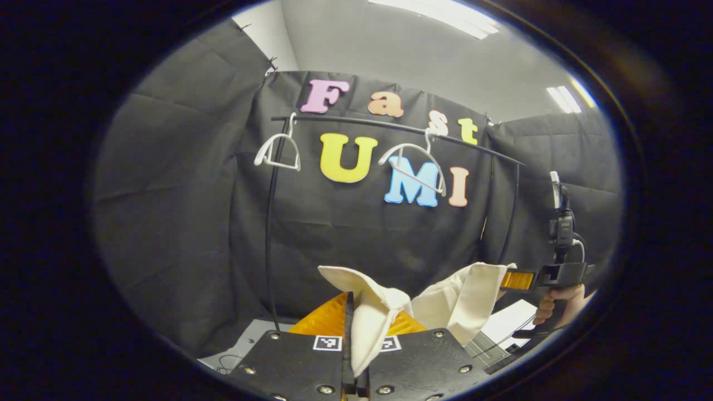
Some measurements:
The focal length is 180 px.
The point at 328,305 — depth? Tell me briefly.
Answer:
Relative to the camera, the point at 328,305 sits at a depth of 0.106 metres.
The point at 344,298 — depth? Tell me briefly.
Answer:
Relative to the camera, the point at 344,298 sits at a depth of 0.117 metres.
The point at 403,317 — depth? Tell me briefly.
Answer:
Relative to the camera, the point at 403,317 sits at a depth of 0.089 metres.
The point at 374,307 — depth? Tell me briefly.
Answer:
Relative to the camera, the point at 374,307 sits at a depth of 0.095 metres.
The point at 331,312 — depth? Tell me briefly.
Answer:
Relative to the camera, the point at 331,312 sits at a depth of 0.096 metres.
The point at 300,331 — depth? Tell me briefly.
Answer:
Relative to the camera, the point at 300,331 sits at a depth of 0.072 metres.
